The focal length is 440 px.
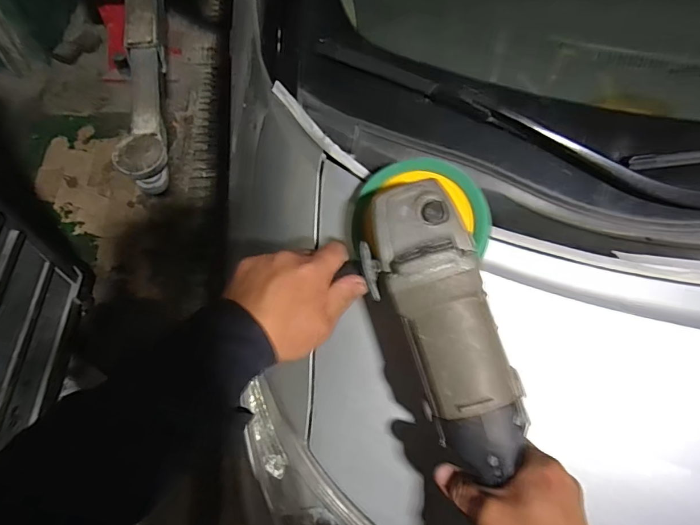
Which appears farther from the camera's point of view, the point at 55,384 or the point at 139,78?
the point at 55,384

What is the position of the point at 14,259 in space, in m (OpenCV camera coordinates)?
(-0.848, -0.007, 1.122)

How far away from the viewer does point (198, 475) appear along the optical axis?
52.43 inches

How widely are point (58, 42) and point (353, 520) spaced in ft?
8.87

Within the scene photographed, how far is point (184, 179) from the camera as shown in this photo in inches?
77.81

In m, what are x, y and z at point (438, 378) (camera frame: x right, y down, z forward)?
(0.075, 0.097, 0.373)

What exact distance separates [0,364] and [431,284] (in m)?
1.22

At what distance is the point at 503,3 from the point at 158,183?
2.984 ft

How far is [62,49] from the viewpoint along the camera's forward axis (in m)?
2.30

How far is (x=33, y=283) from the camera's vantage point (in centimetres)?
120.8

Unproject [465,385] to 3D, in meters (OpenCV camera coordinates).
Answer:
(0.096, 0.102, 0.367)

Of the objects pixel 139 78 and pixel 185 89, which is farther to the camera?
pixel 185 89

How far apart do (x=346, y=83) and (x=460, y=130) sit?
232 millimetres

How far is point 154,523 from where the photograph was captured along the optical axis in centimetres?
128.8

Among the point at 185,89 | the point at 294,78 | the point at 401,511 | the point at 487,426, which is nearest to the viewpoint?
the point at 487,426

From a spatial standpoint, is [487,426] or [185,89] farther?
[185,89]

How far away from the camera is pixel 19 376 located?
1188 millimetres

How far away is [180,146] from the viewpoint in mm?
2043

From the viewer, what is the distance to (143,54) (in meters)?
1.33

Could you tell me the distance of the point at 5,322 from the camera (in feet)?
3.63

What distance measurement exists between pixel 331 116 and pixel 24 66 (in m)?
2.35

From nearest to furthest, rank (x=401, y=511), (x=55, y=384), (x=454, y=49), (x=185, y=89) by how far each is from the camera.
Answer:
(x=401, y=511) → (x=454, y=49) → (x=55, y=384) → (x=185, y=89)

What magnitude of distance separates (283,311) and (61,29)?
2629 millimetres
